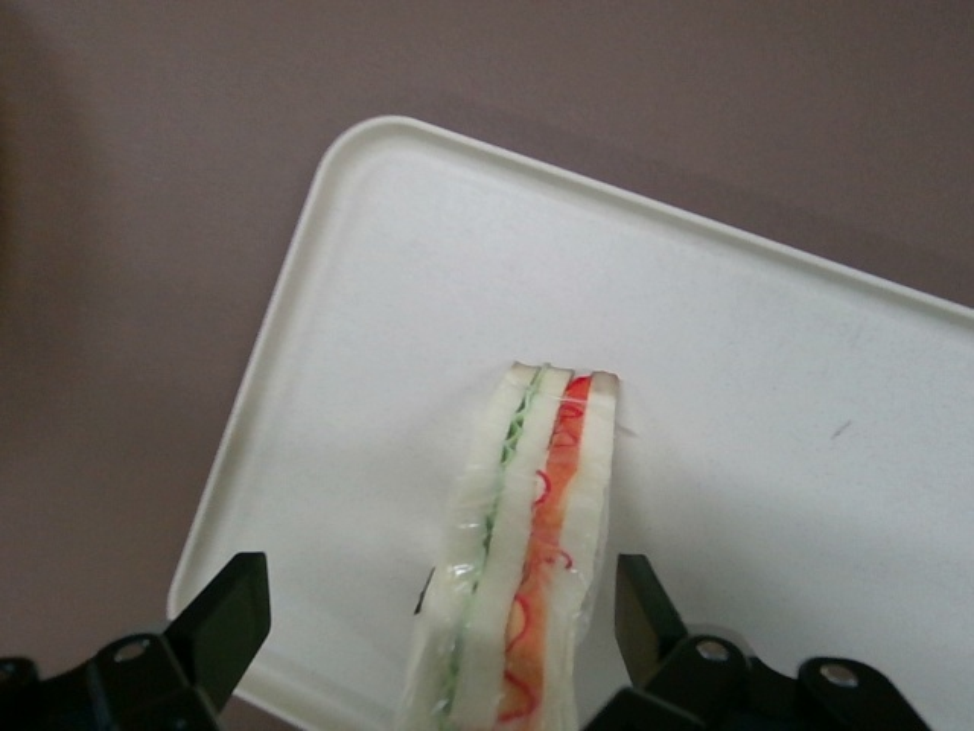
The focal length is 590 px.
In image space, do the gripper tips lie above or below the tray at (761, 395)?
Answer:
The gripper tips appear below the tray at (761, 395) in the picture.
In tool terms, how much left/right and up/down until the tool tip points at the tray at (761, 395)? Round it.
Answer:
Translate 0.12 metres to the right and 0.03 metres up.
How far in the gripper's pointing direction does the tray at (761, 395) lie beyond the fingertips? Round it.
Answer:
Looks like 0.08 metres.
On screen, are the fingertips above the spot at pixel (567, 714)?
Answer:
Yes.
